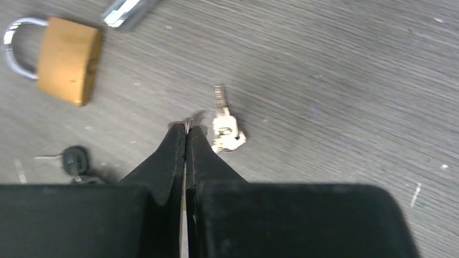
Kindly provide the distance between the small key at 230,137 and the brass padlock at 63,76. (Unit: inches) Approximately 5.8 inches
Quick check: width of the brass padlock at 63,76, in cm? Approximately 6.4 centimetres
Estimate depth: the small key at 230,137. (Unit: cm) Approximately 23.7 centimetres
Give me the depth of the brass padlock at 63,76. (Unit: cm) Approximately 26.7 centimetres
